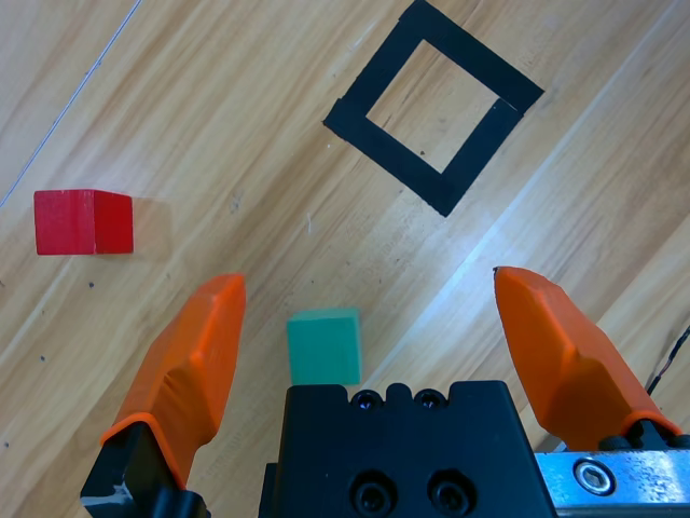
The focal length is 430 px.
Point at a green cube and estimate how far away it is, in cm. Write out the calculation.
Pixel: (325, 344)
Edge pixels: (289, 349), (360, 345)
Size in the image = √((360 - 289)² + (349 - 345)²) = 71 px
Physical size ≈ 4.2 cm
Distance = focal length × physical size / size in the image = 430 × 4.2 / 71 = 25.4 cm
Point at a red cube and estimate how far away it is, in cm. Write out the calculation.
Pixel: (80, 221)
Edge pixels: (84, 190), (84, 254)
Size in the image = 254 - 190 = 64 px
Physical size ≈ 3.9 cm
Distance = focal length × physical size / size in the image = 430 × 3.9 / 64 = 26.2 cm
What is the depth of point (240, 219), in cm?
28.9
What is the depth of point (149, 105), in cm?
29.2
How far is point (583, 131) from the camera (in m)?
0.27
